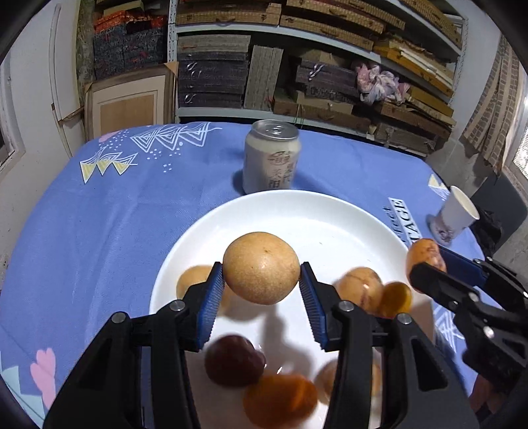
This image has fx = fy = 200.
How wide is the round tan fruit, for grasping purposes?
1.7 inches.

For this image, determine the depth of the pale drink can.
8.0 inches.

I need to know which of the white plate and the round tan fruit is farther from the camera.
The white plate.

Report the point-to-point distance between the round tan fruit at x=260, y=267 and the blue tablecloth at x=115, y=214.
8.4 inches.

